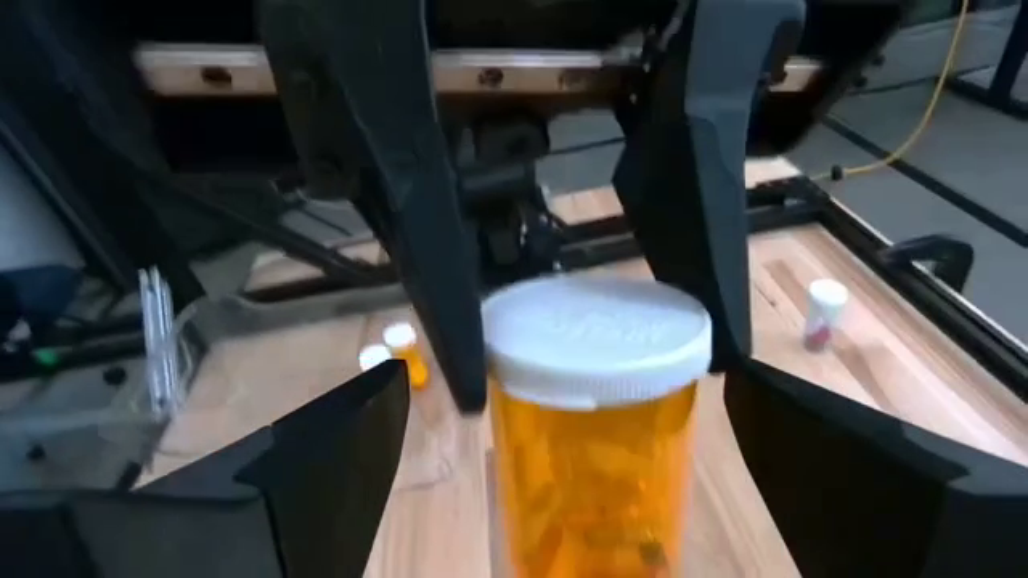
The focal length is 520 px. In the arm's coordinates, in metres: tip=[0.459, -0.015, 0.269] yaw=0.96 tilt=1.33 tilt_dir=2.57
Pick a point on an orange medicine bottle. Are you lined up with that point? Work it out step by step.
Orange medicine bottle: pixel (598, 339)
Where the gripper would land, going straight down: (575, 376)
Error right in the picture ≈ 0.005 m
Error up in the picture ≈ -0.012 m, ignoring height (the point only appears above the landing spot because of the viewpoint)
Picture right, in the arm's axes = (cos(yaw), sin(yaw)) = (cos(0.96), sin(0.96)) = (0.574, 0.819)
Picture up, in the arm's axes = (-sin(yaw), cos(yaw)) = (-0.819, 0.574)
Move = error right × picture right + error up × picture up = 0.005 × (0.574, 0.819) + (-0.012) × (-0.819, 0.574) = (0.013, -0.003) m
Target = tip + move = (0.459, -0.015) + (0.013, -0.003) = (0.472, -0.018) m
Distance to move = √(0.013² + (-0.003)²) = 0.013 m
Lined up (within 0.02 m)? 0.013 < 0.02, so yes
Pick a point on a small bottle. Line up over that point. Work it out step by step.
Small bottle: pixel (402, 337)
Where the gripper would land, going straight down: (575, 376)
Error right in the picture ≈ -0.156 m
Error up in the picture ≈ 0.280 m
Picture right, in the arm's axes = (cos(yaw), sin(yaw)) = (cos(0.96), sin(0.96)) = (0.574, 0.819)
Picture up, in the arm's axes = (-sin(yaw), cos(yaw)) = (-0.819, 0.574)
Move = error right × picture right + error up × picture up = -0.156 × (0.574, 0.819) + 0.280 × (-0.819, 0.574) = (-0.319, 0.033) m
Target = tip + move = (0.459, -0.015) + (-0.319, 0.033) = (0.140, 0.018) m
Distance to move = √((-0.319)² + 0.033²) = 0.321 m
Lined up before the move (within 0.02 m)? 0.321 ≥ 0.02, so no
